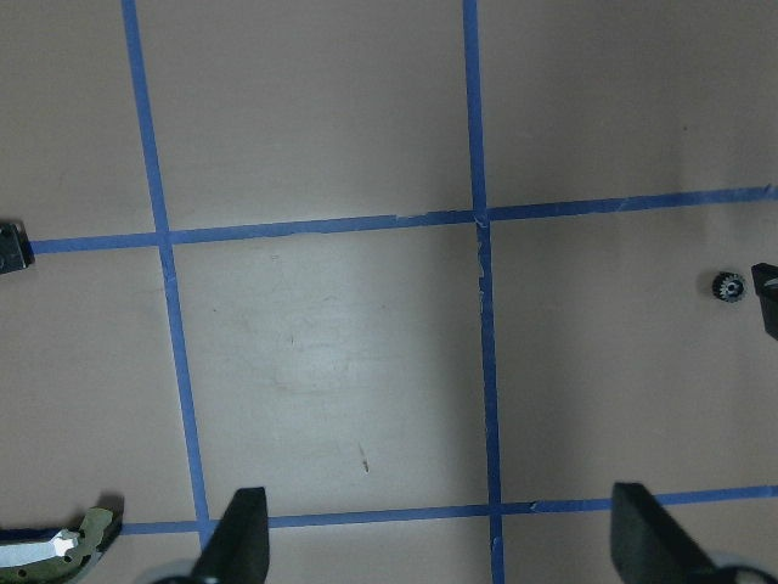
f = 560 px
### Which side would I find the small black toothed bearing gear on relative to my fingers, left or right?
right

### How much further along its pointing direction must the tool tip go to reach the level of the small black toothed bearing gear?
26 cm

